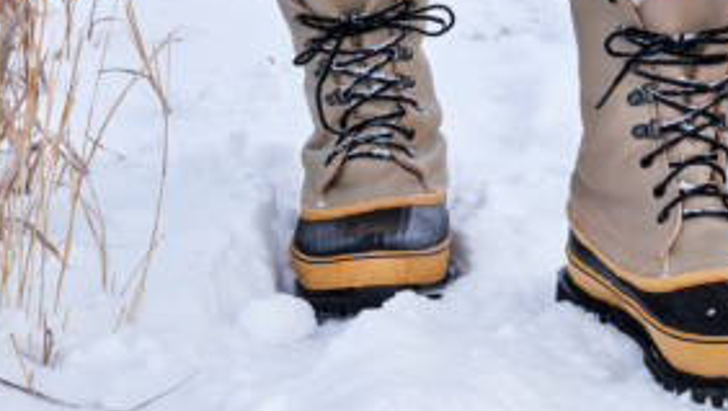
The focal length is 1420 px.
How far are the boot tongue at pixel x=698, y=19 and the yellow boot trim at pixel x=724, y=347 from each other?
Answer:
7.8 inches.
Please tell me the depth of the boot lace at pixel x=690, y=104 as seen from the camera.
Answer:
35.4 inches.
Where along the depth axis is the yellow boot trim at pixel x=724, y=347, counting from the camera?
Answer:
33.4 inches.
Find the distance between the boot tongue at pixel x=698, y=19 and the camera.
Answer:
34.6 inches.
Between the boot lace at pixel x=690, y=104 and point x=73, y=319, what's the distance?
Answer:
16.6 inches.
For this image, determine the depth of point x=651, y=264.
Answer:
35.0 inches.
